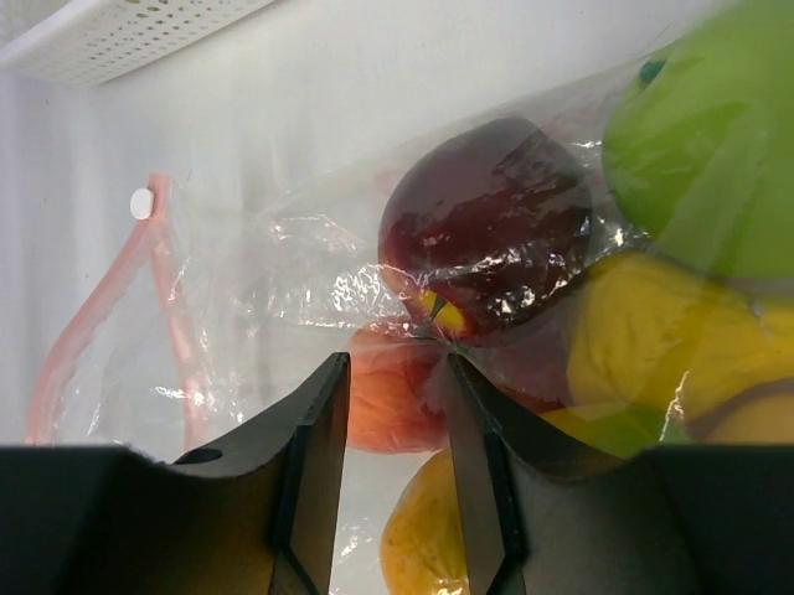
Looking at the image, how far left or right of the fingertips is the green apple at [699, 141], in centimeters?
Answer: My estimate is 7.8 centimeters right.
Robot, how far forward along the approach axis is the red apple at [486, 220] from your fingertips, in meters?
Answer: The red apple at [486, 220] is 0.031 meters ahead.
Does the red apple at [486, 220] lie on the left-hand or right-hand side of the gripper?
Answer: I'm going with right.
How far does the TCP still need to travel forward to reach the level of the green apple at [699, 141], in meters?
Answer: Looks like 0.029 meters.
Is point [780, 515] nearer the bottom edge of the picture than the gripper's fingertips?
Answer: Yes.
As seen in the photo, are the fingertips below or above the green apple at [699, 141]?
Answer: In the photo, the fingertips are below the green apple at [699, 141].
